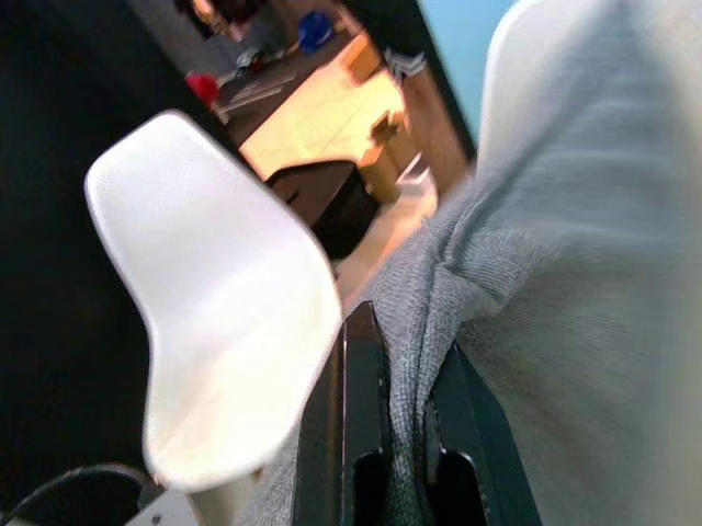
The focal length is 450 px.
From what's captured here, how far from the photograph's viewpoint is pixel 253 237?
853 millimetres

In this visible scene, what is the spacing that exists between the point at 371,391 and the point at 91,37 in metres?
1.043

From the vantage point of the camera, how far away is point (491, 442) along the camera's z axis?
0.068 metres

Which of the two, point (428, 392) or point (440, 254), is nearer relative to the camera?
point (428, 392)

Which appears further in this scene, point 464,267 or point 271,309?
point 271,309

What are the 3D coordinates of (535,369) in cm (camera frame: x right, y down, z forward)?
(4.7, 2.9, 11.4)

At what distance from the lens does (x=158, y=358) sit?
93.2 centimetres

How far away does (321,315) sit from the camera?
2.578 feet

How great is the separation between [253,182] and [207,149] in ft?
0.330

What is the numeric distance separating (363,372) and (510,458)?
0.088 feet

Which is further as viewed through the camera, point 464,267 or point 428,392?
point 464,267

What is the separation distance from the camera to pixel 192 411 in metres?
0.831

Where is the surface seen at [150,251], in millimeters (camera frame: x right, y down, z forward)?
(-393, -12, 869)

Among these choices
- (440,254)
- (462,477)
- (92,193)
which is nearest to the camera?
(462,477)

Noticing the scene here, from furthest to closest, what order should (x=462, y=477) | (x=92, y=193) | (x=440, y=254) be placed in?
1. (x=92, y=193)
2. (x=440, y=254)
3. (x=462, y=477)

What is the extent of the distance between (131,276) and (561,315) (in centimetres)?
91.4

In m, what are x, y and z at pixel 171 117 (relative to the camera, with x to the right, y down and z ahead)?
(-0.323, -0.252, 0.796)

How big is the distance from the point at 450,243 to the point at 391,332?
0.028 metres

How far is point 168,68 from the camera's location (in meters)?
0.950

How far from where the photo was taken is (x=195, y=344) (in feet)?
2.985

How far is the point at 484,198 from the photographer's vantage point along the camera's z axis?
0.373 ft

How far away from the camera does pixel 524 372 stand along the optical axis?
0.113 metres

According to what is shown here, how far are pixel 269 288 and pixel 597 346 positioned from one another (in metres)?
0.787
